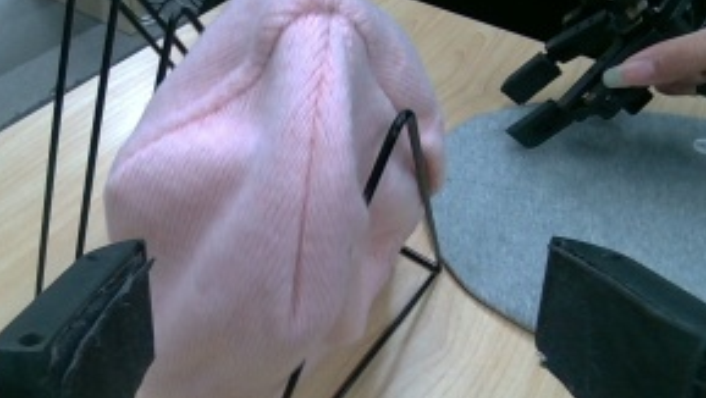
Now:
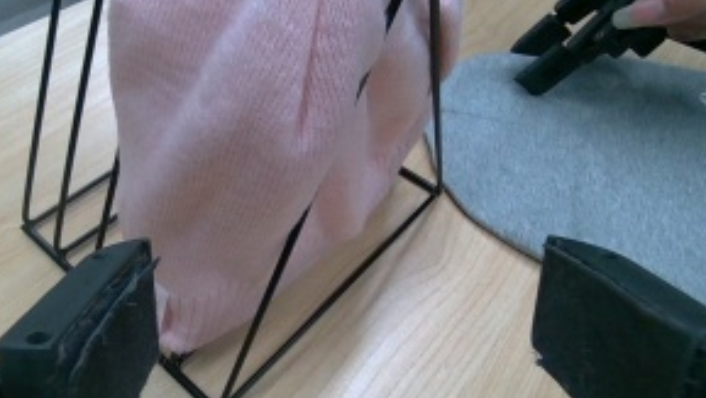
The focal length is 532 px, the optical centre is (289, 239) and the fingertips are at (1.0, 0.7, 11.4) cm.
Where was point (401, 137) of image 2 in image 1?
[396, 239]
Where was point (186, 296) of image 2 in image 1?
out of view
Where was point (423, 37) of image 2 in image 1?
[410, 172]
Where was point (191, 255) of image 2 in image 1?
[199, 396]
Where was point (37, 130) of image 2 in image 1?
[45, 230]
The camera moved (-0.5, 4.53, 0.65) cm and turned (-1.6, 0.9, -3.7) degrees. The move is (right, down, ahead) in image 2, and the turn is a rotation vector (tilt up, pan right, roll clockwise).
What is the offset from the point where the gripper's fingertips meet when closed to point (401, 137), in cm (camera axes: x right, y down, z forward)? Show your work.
In image 1: (396, 239)
Lens distortion: small
With the camera's turn undone = (396, 239) rotated by (1.6, -0.9, 3.7) degrees = (388, 231)
Disparity in y = 231 − 137 = 94 px
Pixels from centre = 231 − 239 = -8 px
Depth = (focal length × move down − pixels from centre × move ahead) / disparity = (532 × 4.53 − (-8) × 0.65) / 94 = (2409.96 − (-5.2)) / 94 = 2415.16 / 94 = 25.7 cm
Right of the camera = (x − centre x) × depth / focal length = (401 − 289) × 25.7 / 532 = 5.4 cm
Down from the camera = (y − centre y) × depth / focal length = (137 − 239) × 25.7 / 532 = -4.9 cm
From the fingertips = (right, down, depth) − fingertips = (5.4, -4.9, 25.7) − (1.0, 0.7, 11.4) = (4.4, -5.6, 14.3) cm
If I closed now, would that point be between the fingertips? no
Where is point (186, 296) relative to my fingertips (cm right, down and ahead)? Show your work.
In image 1: out of view, so can't triangulate
Depth ≈ 21.3 cm
Right of the camera = (x − centre x) × depth / focal length = (186 − 289) × 21.3 / 532 = -4.1 cm
Down from the camera = (y − centre y) × depth / focal length = (296 − 239) × 21.3 / 532 = 2.3 cm
From the fingertips = (right, down, depth) − fingertips = (-4.1, 2.3, 21.3) − (1.0, 0.7, 11.4) = (-5.1, 1.6, 9.9) cm
If I closed now, would that point be between the fingertips? no
